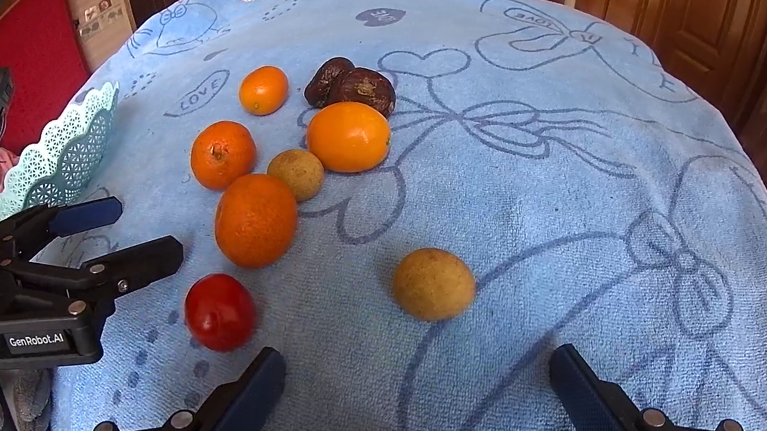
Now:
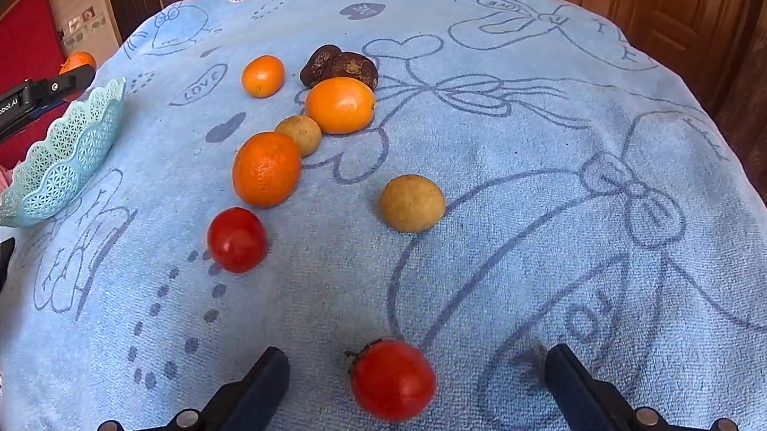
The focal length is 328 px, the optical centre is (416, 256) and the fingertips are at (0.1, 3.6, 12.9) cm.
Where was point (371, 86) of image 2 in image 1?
[386, 112]
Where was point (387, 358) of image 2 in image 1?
out of view
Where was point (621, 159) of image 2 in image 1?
[669, 219]
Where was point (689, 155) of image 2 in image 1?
[736, 213]
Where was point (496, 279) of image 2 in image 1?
[527, 383]
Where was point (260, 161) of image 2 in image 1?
[245, 217]
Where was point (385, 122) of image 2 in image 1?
[401, 160]
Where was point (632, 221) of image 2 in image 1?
[681, 304]
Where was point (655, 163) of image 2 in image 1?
[703, 224]
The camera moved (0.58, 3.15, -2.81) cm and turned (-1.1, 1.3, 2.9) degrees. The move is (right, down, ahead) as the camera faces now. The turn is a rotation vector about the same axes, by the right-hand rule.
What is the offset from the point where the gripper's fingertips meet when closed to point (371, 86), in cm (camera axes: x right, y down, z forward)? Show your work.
Same point in image 1: (386, 112)
Lens distortion: too large to triangulate
Depth: about 20.7 cm
Right of the camera: about -3.2 cm
Down from the camera: about -12.0 cm
Offset = (right, down, depth) - fingertips = (-3.2, -12.0, 20.7) - (0.1, 3.6, 12.9) = (-3.3, -15.6, 7.8) cm
Between the fingers? no
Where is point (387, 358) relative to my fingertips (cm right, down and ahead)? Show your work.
Same point in image 1: out of view, so can't triangulate
Depth: about 10.0 cm
Right of the camera = (x - centre x) * depth / focal length = (387 - 416) * 10.0 / 328 = -0.9 cm
Down from the camera = (y - centre y) * depth / focal length = (358 - 256) * 10.0 / 328 = 3.1 cm
Offset = (right, down, depth) - fingertips = (-0.9, 3.1, 10.0) - (0.1, 3.6, 12.9) = (-1.0, -0.5, -2.9) cm
Between the fingers? maybe
